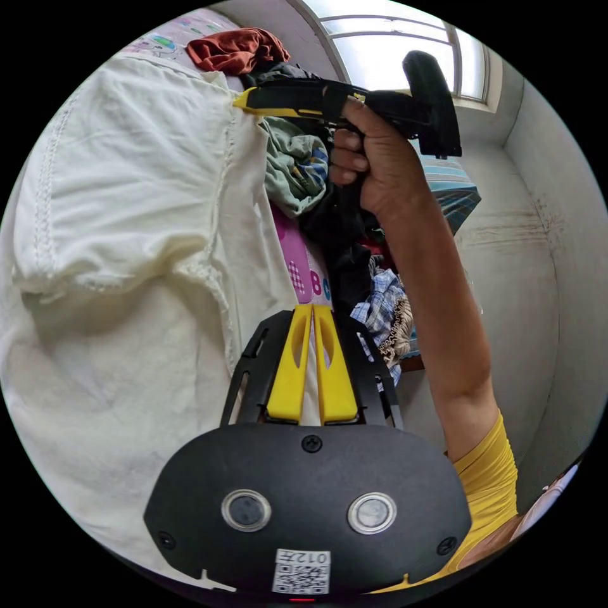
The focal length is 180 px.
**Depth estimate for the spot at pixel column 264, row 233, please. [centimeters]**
It's 19.9 cm away.

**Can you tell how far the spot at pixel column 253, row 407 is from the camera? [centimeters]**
About 6.2 cm from the camera.

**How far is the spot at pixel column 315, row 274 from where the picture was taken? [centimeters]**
It's about 43.0 cm away.

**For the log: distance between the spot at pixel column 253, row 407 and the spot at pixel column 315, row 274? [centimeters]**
Straight line: 39.0 cm.

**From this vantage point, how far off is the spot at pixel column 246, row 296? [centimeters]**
The depth is 16.3 cm.

